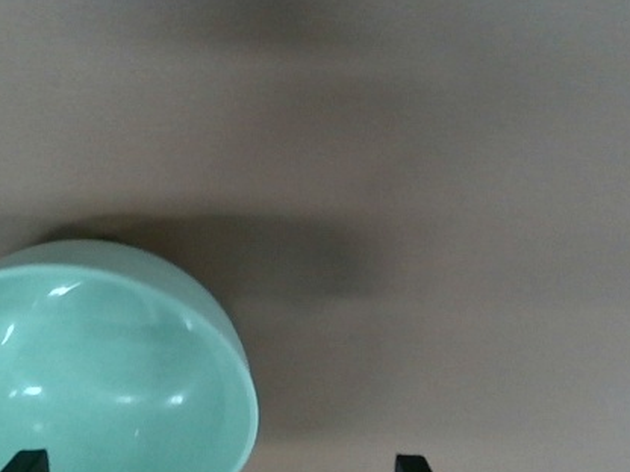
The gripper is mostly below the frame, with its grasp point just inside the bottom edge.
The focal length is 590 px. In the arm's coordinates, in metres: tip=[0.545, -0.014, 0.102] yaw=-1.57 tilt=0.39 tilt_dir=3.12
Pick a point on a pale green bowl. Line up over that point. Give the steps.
Pale green bowl: at (85, 350)
Spot straight below the gripper: (235, 346)
Error right in the image ≈ -0.072 m
Error up in the image ≈ -0.038 m
Image right, in the arm's axes = (cos(yaw), sin(yaw)) = (cos(-1.57), sin(-1.57)) = (0.001, -1.000)
Image up, in the arm's axes = (-sin(yaw), cos(yaw)) = (1.000, 0.001)
Move = error right × image right + error up × image up = -0.072 × (0.001, -1.000) + (-0.038) × (1.000, 0.001) = (-0.038, 0.072) m
Target = tip + move = (0.545, -0.014) + (-0.038, 0.072) = (0.507, 0.058) m
Length of the move = √((-0.038)² + 0.072²) = 0.081 m
Lined up already (within 0.02 m)? 0.081 ≥ 0.02, so no
